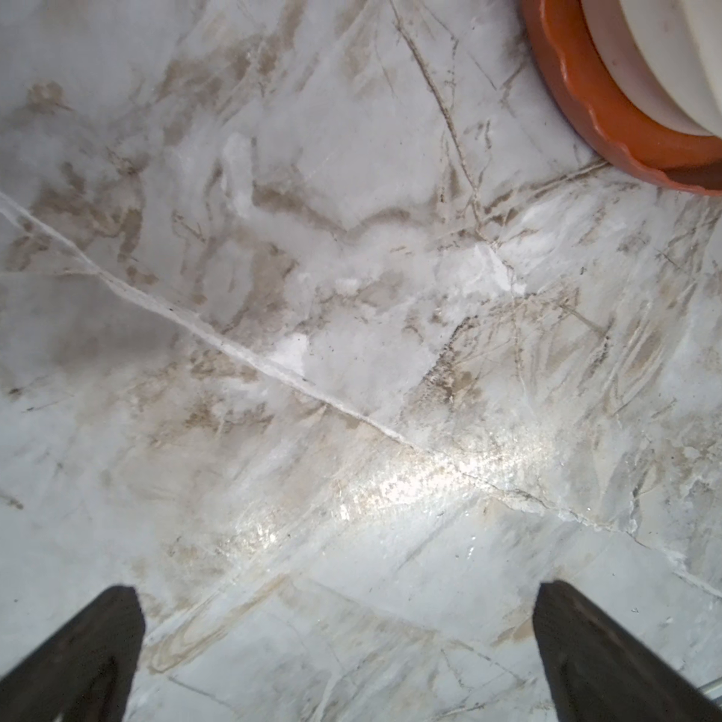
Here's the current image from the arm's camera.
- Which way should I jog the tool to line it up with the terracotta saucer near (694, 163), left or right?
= right
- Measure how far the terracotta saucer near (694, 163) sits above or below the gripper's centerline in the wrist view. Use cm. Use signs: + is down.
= -8.5
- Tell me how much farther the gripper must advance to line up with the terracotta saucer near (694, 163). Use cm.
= 15.6
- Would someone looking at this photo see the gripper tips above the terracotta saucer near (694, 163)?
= no
